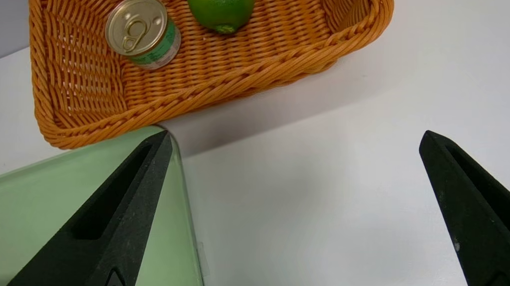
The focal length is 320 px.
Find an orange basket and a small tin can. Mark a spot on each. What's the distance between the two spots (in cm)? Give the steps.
Orange basket: pixel (322, 13), depth ≈ 31.5 cm
Small tin can: pixel (142, 33), depth ≈ 30.9 cm
Gap across the image ≈ 17.5 cm
Depth gap = 31.5 − 30.9 = 0.6 cm
Straight-line distance = √(gap across the image² + depth gap²) = √(17.5² + 0.6²) = 17.5 cm
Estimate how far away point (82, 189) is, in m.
0.347
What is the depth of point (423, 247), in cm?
26.3
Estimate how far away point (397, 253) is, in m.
0.267
